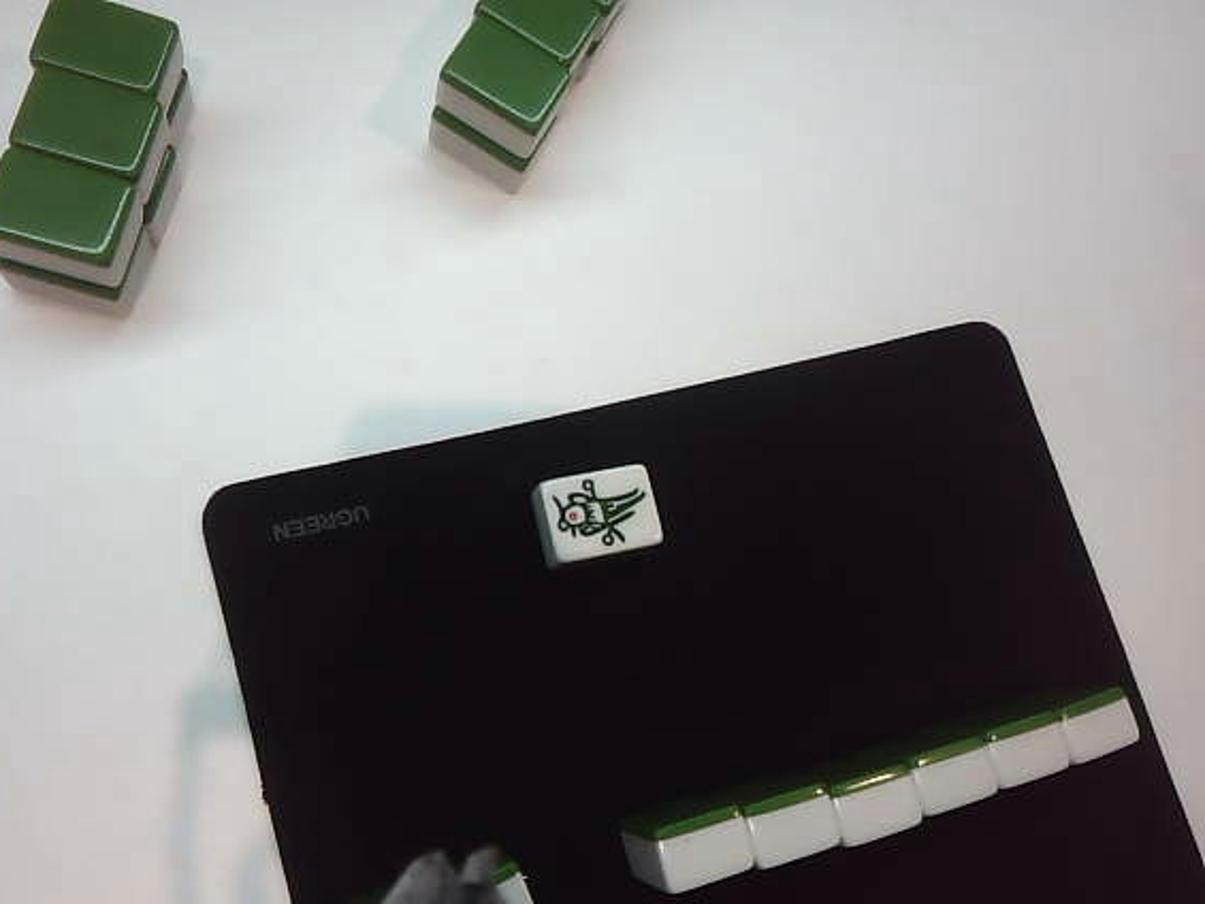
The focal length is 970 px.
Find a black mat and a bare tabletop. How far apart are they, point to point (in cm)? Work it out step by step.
Black mat: pixel (907, 489), depth ≈ 42.7 cm
Bare tabletop: pixel (800, 195), depth ≈ 45.3 cm
Offset in the image plane ≈ 14.4 cm
Depth offset = 45.3 - 42.7 = 2.6 cm
Total distance = √(offset in the image plane² + depth offset²) = √(14.4² + 2.6²) = 14.6 cm
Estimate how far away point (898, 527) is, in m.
0.422
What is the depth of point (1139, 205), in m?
0.494
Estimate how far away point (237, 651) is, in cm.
35.4
